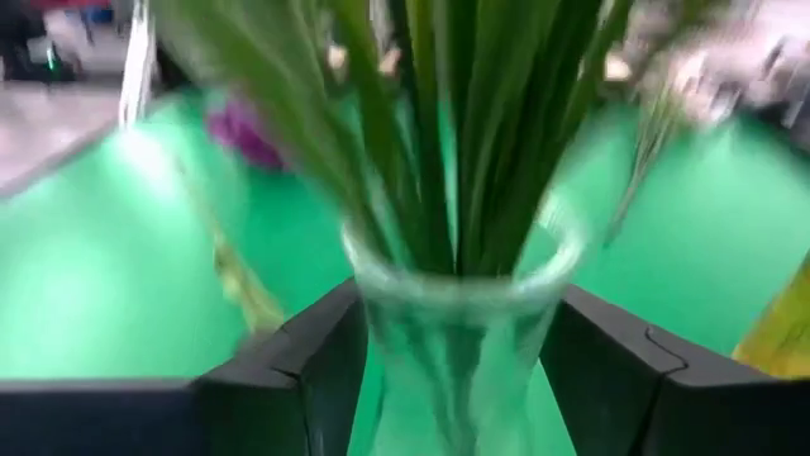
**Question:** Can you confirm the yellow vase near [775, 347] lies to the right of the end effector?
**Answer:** yes

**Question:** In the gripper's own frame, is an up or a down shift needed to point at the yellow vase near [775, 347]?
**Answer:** down

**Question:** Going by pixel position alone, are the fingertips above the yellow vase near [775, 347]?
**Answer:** yes

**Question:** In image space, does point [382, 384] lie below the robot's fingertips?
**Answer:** yes

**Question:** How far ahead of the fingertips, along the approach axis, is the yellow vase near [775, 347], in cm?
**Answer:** 5.3 cm

